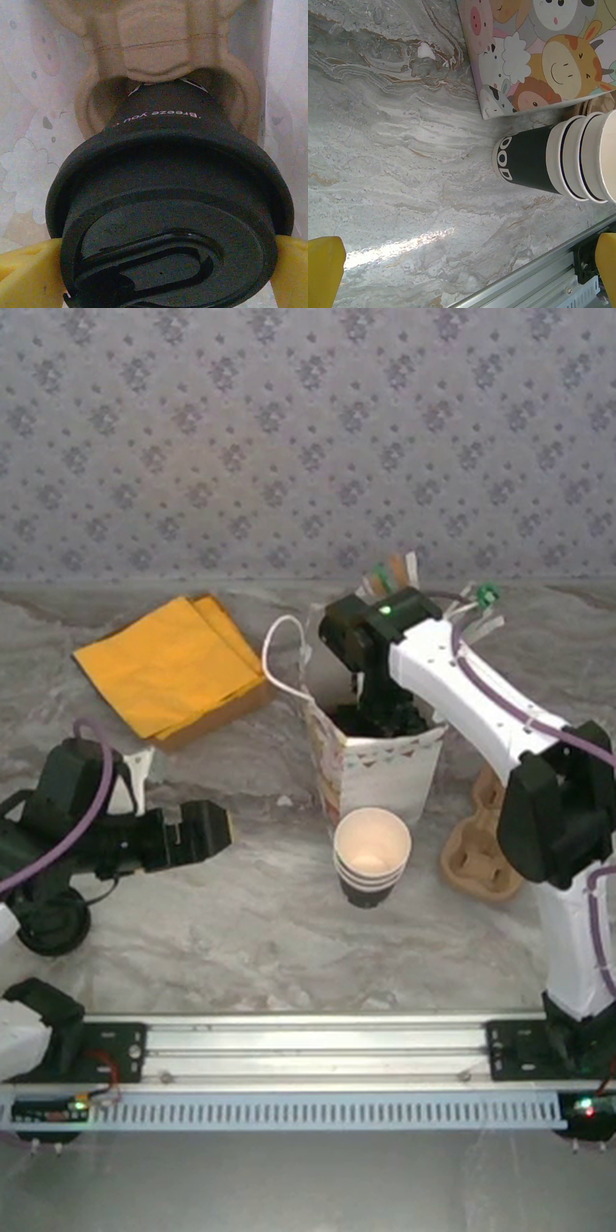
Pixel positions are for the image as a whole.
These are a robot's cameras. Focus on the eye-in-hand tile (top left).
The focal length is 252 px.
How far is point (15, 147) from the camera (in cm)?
21.5
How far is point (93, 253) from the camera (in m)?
0.08
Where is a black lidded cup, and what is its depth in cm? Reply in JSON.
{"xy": [172, 186], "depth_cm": 6.6}
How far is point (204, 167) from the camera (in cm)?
7.3
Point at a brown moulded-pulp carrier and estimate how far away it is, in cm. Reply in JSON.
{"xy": [153, 38], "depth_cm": 12.4}
